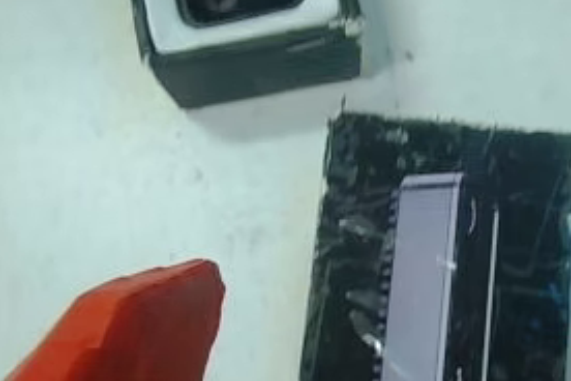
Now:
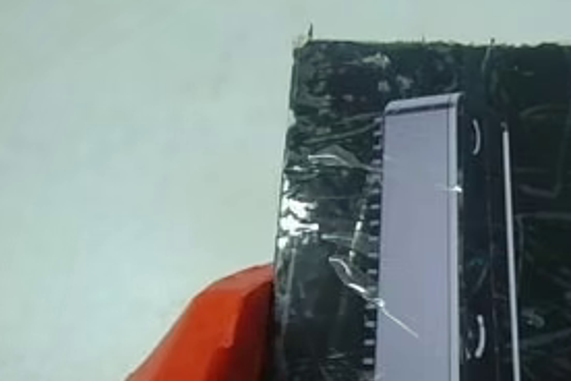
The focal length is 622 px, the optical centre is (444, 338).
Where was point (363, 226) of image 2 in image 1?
moved
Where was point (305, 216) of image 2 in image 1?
moved
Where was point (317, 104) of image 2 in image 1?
moved
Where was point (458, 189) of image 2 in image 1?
moved
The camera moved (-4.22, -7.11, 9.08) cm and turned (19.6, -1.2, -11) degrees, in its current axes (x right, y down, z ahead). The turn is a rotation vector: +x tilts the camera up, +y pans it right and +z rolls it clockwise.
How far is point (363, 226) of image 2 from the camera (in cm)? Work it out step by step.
Same point in image 1: it moved, so can't triangulate
Estimated depth ≈ 11.4 cm
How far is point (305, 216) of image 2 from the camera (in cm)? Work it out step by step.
Same point in image 1: it moved, so can't triangulate
Estimated depth ≈ 11.5 cm
